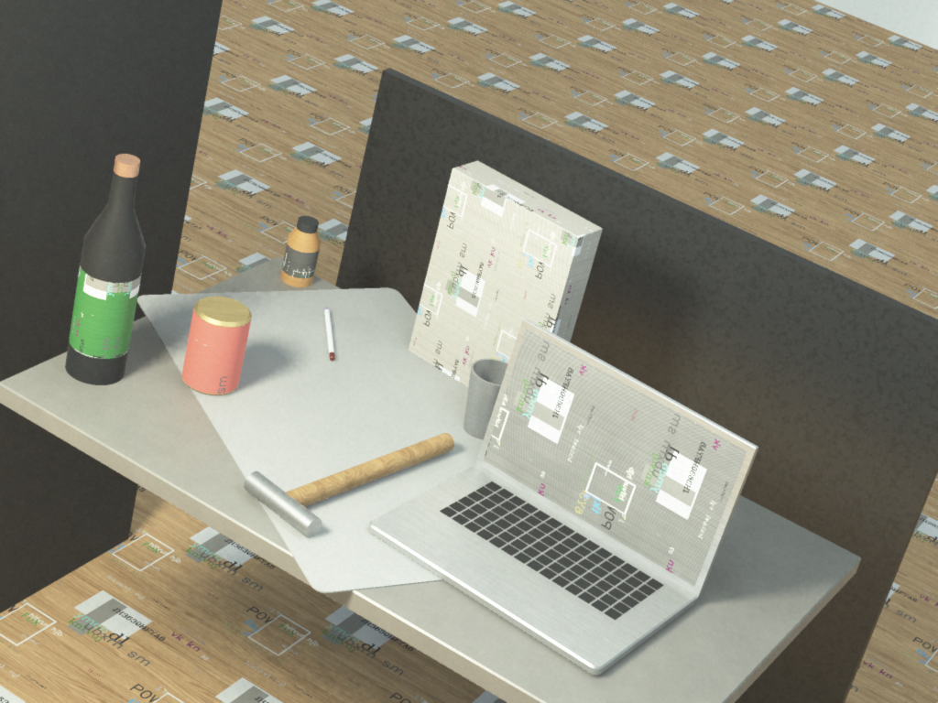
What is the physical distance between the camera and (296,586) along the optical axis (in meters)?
3.329

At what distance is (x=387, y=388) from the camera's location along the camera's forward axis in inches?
106.14

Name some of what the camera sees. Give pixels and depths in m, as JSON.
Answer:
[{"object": "can", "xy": [216, 345], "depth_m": 2.539}, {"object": "pen", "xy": [329, 334], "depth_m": 2.773}]

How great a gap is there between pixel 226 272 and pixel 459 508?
186.7cm

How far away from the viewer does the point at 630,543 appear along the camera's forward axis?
8.044 feet

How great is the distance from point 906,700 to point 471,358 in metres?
1.186

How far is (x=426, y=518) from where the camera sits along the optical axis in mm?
2425

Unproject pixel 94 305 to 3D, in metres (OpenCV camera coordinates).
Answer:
(-0.464, -0.057, 2.488)

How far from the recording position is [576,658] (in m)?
2.254

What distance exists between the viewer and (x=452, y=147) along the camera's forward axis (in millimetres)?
2984

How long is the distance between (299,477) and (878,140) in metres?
3.700

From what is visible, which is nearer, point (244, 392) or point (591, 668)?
point (591, 668)

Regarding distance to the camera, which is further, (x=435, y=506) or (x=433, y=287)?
(x=433, y=287)

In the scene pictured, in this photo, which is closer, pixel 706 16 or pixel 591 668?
pixel 591 668

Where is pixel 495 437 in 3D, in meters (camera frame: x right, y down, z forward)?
(0.033, 0.108, 2.536)

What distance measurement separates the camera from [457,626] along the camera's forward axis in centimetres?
227.5

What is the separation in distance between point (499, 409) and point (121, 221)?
52.4 centimetres

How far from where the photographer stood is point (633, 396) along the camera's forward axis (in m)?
2.409
